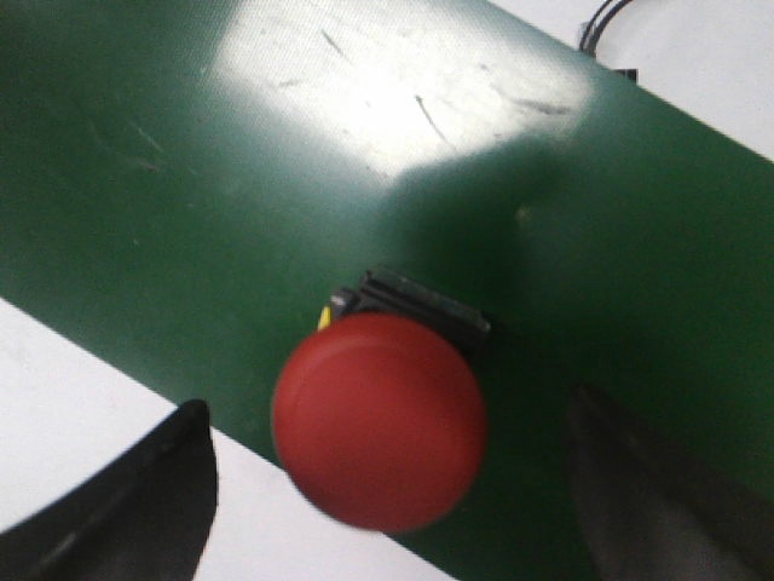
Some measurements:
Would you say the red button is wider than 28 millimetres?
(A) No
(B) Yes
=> B
